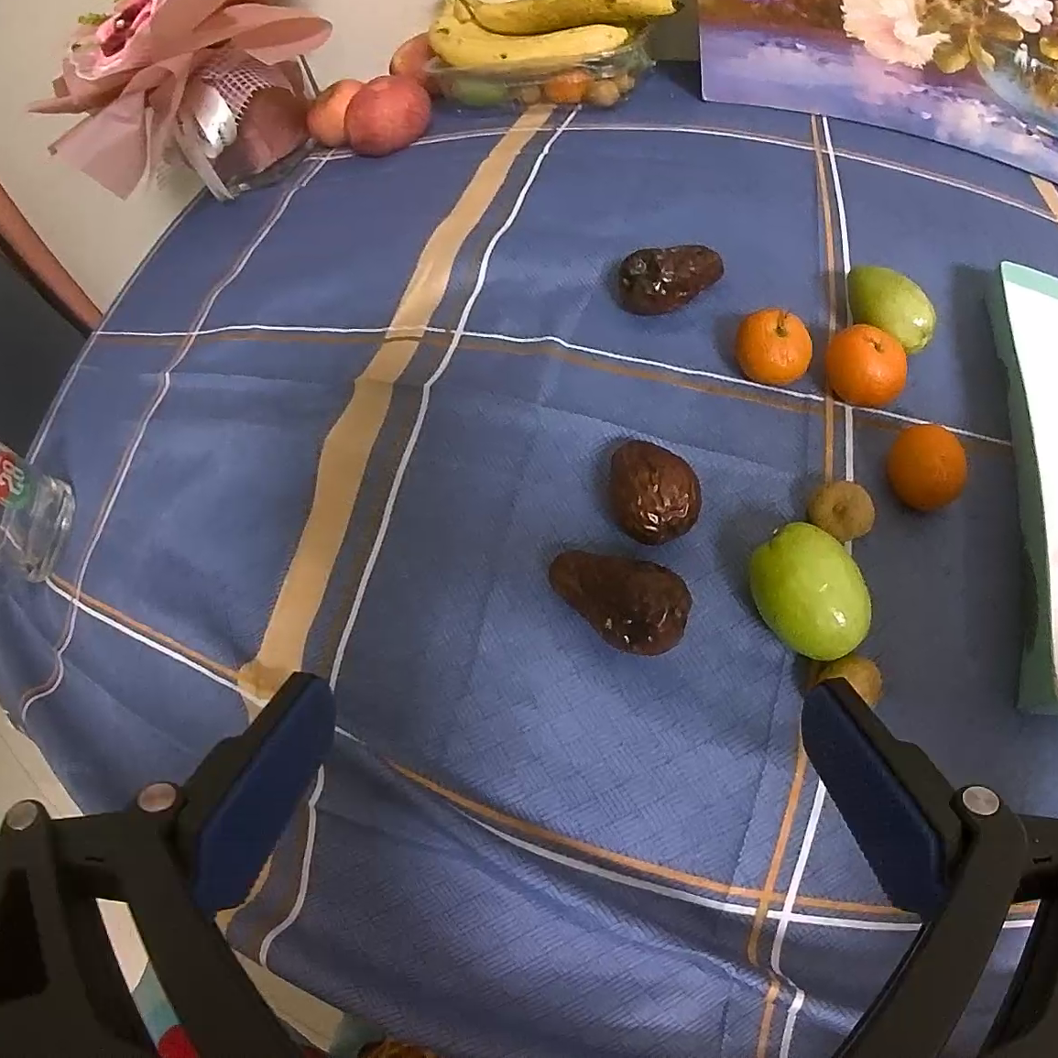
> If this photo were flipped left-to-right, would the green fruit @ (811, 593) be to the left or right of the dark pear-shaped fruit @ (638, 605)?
left
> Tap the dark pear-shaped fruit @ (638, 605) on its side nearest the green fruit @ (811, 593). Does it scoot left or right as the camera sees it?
left
